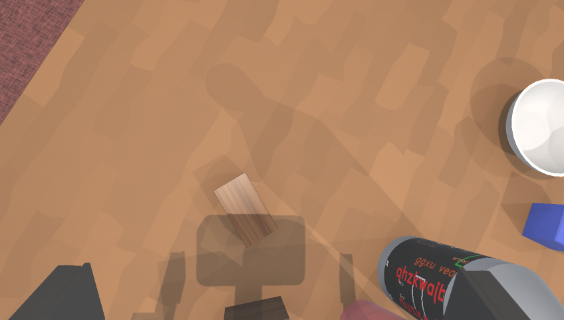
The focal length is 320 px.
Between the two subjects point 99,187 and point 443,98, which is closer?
point 99,187

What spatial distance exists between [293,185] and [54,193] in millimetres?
216

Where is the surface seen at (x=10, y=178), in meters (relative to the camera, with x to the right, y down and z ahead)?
(-0.238, 0.016, 0.279)

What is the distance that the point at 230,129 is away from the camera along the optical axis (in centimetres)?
30.9

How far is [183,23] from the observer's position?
31.1 cm

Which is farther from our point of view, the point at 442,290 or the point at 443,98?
the point at 443,98

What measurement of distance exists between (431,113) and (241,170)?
0.691ft

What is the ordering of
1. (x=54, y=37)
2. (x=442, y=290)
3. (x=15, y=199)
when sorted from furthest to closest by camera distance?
1. (x=54, y=37)
2. (x=15, y=199)
3. (x=442, y=290)

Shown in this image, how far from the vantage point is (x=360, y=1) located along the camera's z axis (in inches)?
13.37

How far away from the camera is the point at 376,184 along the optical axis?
325mm

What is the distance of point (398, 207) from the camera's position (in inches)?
12.83

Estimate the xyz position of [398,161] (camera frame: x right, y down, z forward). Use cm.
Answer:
(12.1, 0.1, 33.0)

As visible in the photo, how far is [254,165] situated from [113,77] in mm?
155

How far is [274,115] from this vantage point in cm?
31.6

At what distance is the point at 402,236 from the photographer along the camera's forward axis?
0.32m

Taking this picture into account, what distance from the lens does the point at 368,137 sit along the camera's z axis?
1.076ft

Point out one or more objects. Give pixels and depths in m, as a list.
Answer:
- bowl [539, 127]: 0.352 m
- block [245, 210]: 0.286 m
- cube [546, 225]: 0.320 m
- bottle [433, 273]: 0.237 m

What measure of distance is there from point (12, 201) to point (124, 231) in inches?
3.83
